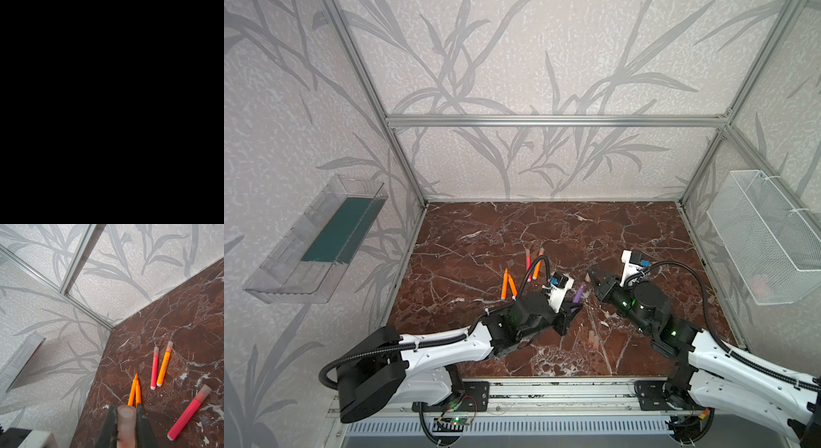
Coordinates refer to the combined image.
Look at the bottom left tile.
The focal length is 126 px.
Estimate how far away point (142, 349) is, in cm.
50.8
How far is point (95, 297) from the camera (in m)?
0.773
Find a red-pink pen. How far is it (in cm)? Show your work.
Position in the image: (154, 367)
Edge pixels: (153, 389), (157, 346)
Apparent span = √((157 − 153)² + (389 − 346)²) = 43 px
Real span ≈ 13.5 cm
Distance = focal length × real span / apparent span = 126 × 13.5 / 43 = 39.6 cm
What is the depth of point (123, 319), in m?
0.832
